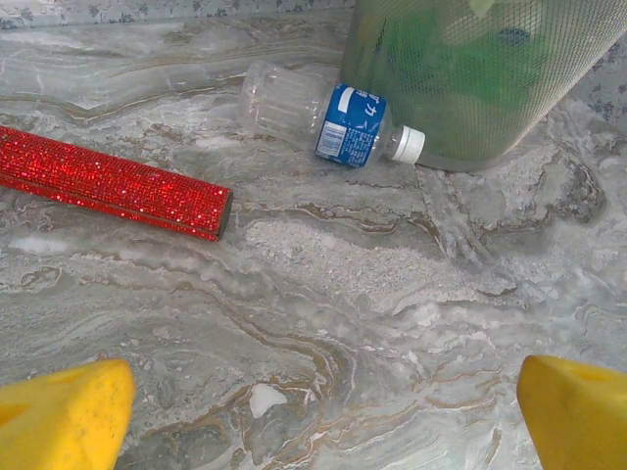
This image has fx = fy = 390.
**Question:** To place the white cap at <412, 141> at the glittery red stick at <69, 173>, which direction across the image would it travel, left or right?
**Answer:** left

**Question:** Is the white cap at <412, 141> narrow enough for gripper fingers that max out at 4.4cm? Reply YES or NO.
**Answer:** YES

